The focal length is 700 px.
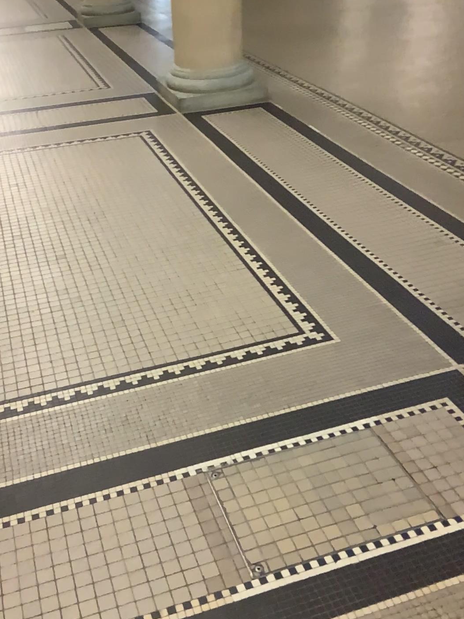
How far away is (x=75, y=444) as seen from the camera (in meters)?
2.19

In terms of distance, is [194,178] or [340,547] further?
[194,178]

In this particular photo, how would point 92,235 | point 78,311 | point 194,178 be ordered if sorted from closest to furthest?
point 78,311 → point 92,235 → point 194,178

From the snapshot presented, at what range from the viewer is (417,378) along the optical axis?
7.95ft

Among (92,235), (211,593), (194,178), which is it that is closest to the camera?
(211,593)

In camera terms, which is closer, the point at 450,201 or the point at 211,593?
the point at 211,593

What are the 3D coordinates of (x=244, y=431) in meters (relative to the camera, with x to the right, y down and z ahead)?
(0.04, 0.38, 2.22)

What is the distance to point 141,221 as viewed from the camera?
3.63 metres

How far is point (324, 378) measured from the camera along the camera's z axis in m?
2.44

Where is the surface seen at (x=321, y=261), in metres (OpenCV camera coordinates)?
(0.40, -0.22, 3.19)

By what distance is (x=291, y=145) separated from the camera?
4.57 meters

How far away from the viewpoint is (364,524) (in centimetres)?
189

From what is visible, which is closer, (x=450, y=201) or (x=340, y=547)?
(x=340, y=547)

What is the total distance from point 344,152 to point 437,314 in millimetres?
1964

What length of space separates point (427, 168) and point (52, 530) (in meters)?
3.11

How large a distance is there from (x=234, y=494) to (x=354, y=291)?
48.5 inches

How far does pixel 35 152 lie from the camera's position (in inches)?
183

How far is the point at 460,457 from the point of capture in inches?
82.1

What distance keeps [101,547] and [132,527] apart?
10 centimetres

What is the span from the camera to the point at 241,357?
2.57m

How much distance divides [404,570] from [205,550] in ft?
1.65

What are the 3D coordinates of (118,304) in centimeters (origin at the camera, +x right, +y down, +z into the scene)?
(-47, -2, 293)

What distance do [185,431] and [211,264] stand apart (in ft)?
3.73
